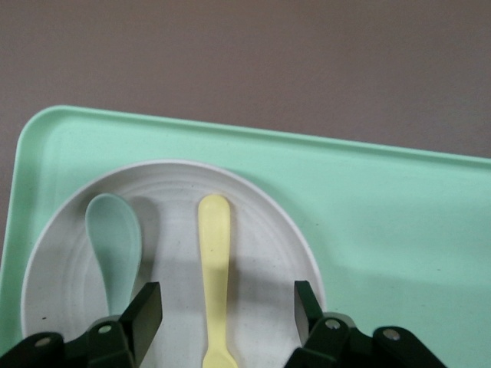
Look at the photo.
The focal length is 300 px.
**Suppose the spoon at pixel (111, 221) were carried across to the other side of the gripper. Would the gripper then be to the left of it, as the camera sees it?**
yes

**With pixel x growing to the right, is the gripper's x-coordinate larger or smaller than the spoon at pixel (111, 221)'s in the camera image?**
larger

